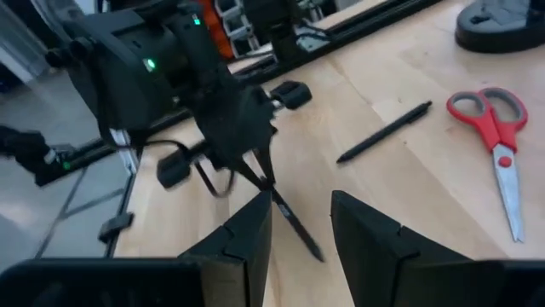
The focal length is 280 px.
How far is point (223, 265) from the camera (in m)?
0.04
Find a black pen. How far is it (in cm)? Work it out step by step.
Position in the image: (419, 111)
Edges: (337, 163), (431, 104)
Size in pixels = sqrt((431 - 337)^2 + (163 - 104)^2) = 111 px
Physical size ≈ 14.4 cm
Depth = focal length * physical size / size in pixels = 280 * 14.4 / 111 = 36.3 cm
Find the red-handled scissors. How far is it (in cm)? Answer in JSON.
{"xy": [498, 130], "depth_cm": 28.4}
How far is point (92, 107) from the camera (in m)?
0.20
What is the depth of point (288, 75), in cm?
55.7
